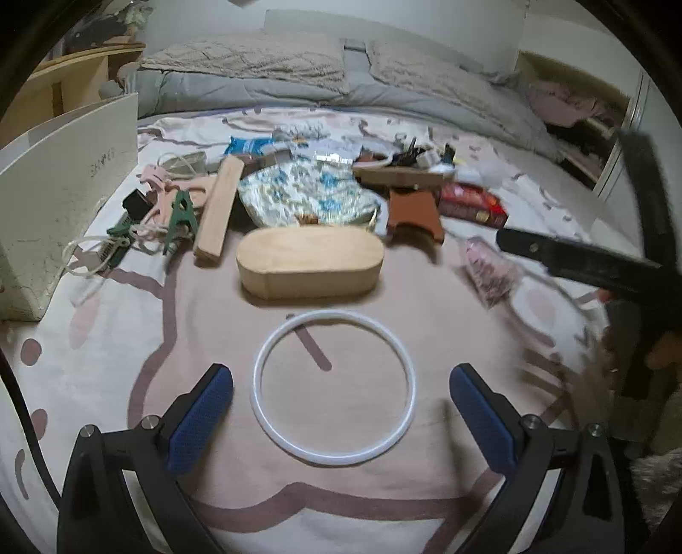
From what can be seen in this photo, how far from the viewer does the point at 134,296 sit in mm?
131

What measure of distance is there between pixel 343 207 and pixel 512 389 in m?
0.182

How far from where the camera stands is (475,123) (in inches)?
29.24

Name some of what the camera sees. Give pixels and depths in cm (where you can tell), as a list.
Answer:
- white ring (397, 357)
- wooden block (217, 214): 16.4 cm
- floral pouch (306, 197): 20.2 cm
- red box (473, 205): 24.3 cm
- oval wooden box (310, 261): 14.5 cm
- duvet (299, 80): 58.4 cm

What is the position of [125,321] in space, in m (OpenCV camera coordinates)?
(-0.127, 0.018, 0.118)

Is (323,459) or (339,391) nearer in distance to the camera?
(323,459)

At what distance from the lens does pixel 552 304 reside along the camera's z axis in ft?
0.603

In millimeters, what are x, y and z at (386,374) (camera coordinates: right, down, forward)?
(25, 42, 127)

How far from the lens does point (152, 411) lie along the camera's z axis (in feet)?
0.301

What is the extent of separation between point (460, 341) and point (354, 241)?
0.090m

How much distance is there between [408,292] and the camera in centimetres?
16.7

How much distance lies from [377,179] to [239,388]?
21.8 cm

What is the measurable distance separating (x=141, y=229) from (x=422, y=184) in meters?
0.251

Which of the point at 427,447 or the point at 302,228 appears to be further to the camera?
the point at 302,228

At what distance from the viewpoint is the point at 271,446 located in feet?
0.314

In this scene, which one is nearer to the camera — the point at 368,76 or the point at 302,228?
the point at 302,228

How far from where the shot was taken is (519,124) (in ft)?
2.554

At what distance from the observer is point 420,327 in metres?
0.149
